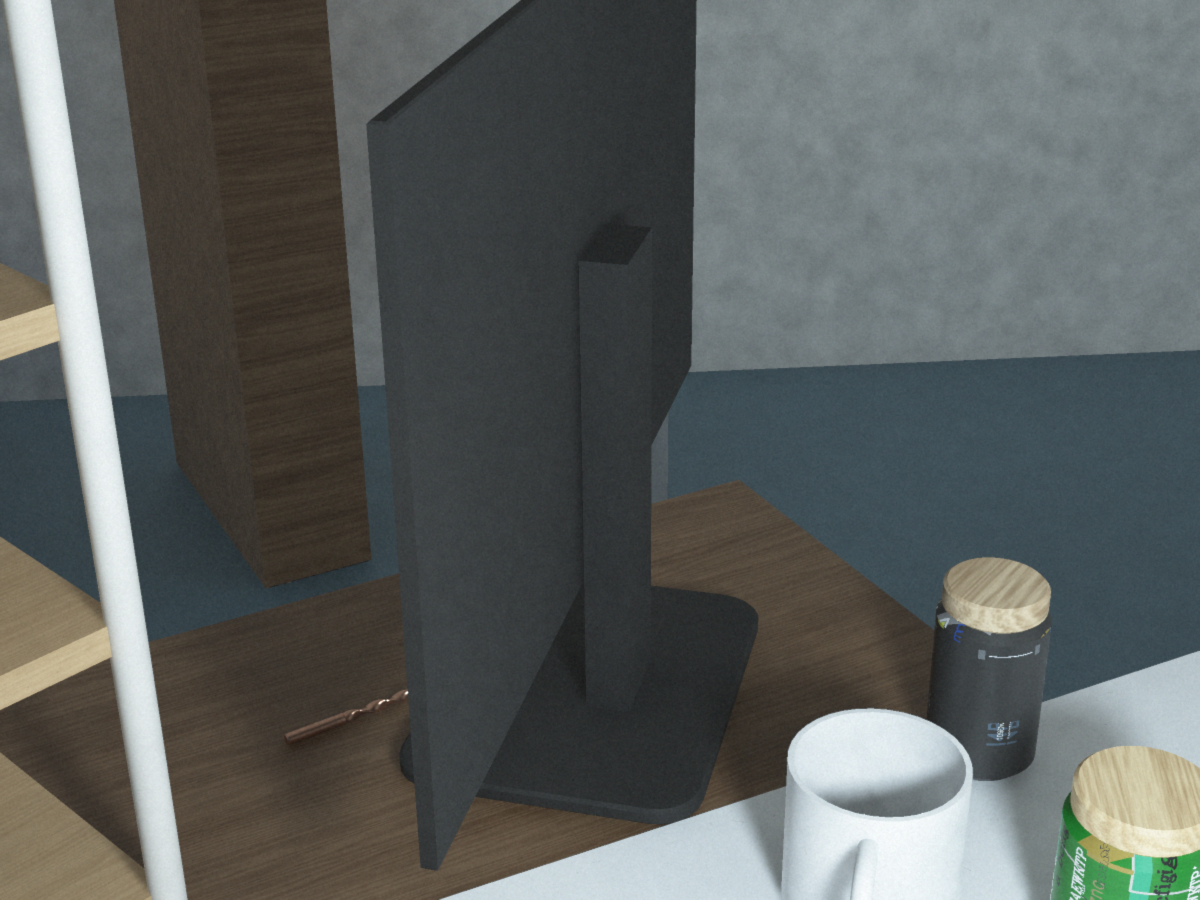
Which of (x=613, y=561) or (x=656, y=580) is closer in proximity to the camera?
(x=613, y=561)

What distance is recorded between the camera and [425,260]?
66.4 centimetres

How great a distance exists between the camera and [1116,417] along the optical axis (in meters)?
3.21

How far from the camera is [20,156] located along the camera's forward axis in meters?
3.11

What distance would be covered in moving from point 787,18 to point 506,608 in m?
2.46

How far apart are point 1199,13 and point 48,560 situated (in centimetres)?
219.5

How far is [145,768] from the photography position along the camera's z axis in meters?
0.82

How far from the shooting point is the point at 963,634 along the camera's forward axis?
0.92m

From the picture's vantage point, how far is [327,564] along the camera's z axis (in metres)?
2.75

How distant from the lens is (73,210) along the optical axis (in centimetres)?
70.3

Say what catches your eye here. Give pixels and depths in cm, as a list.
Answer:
- jar (991, 663): 91.6 cm
- monitor (546, 418): 85.9 cm

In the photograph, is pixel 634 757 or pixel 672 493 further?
pixel 672 493

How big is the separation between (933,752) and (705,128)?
2429 millimetres

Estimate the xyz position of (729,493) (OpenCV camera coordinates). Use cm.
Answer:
(9.2, 3.1, 125.1)

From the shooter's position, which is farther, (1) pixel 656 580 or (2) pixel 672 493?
(2) pixel 672 493

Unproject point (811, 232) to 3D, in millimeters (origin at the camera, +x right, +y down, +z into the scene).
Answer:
(394, -405, 3295)

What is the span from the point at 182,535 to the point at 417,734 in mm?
2219

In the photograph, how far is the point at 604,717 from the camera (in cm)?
99.6
